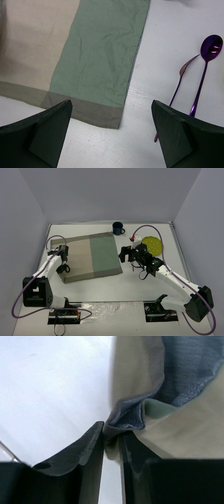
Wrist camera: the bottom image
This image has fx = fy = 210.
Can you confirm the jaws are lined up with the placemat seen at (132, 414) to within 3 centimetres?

Yes

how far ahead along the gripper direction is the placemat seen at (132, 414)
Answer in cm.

1 centimetre

